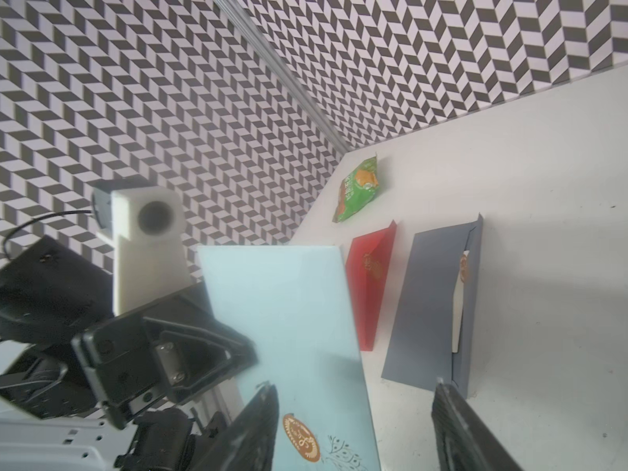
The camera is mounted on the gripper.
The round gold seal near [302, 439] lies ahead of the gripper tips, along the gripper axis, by 0.9 in.
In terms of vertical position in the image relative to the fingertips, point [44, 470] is further down.
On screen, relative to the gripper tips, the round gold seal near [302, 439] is lower.
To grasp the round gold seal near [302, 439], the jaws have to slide left.
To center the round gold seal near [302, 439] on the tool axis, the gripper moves 0.9 in to the left and 2.7 in down.
